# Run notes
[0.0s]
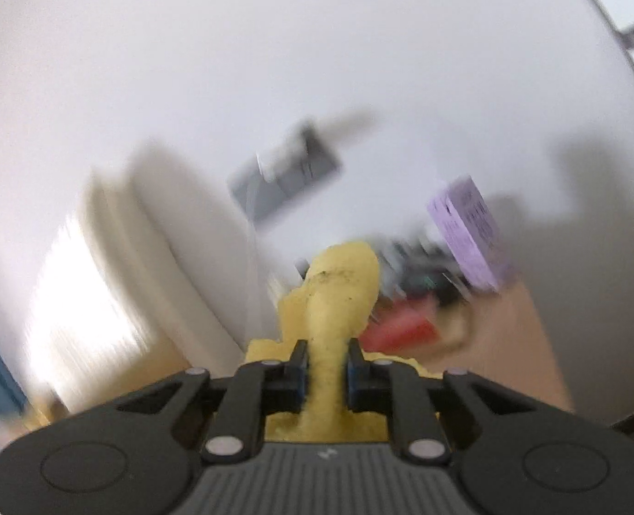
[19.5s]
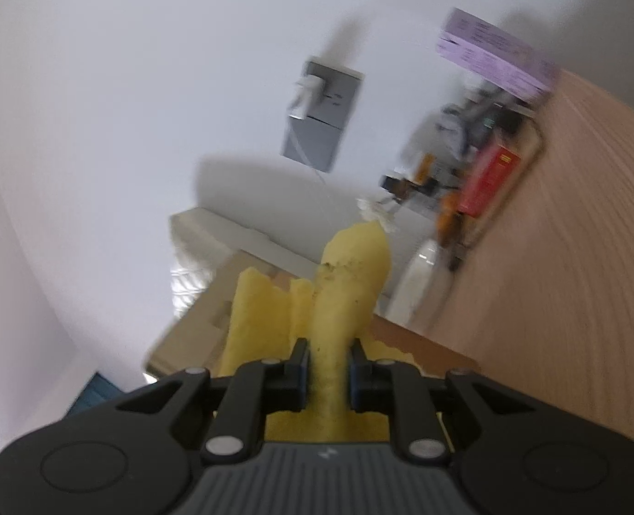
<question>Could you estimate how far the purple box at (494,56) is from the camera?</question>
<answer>24.5 centimeters</answer>
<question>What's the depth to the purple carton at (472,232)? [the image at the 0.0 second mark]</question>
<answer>30.8 centimeters</answer>
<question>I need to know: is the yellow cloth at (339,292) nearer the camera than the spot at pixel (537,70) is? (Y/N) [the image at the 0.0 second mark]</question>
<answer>Y</answer>
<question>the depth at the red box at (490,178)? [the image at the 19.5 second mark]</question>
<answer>28.4 centimeters</answer>
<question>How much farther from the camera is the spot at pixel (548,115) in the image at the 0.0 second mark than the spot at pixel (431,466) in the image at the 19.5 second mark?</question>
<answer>29.2 centimeters</answer>
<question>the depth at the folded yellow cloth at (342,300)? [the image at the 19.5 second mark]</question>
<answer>12.6 centimeters</answer>
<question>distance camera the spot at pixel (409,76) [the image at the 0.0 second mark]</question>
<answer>38.9 centimeters</answer>
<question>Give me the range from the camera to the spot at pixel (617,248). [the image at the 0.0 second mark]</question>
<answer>36.1 centimeters</answer>
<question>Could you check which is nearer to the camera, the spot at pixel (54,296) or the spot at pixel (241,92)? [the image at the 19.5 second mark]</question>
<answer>the spot at pixel (241,92)</answer>
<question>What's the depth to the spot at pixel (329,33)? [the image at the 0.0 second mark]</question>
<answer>39.8 centimeters</answer>
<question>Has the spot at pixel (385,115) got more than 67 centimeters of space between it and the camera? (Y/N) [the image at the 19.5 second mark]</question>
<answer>N</answer>
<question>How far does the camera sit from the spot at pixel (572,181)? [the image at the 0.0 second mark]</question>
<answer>36.1 centimeters</answer>
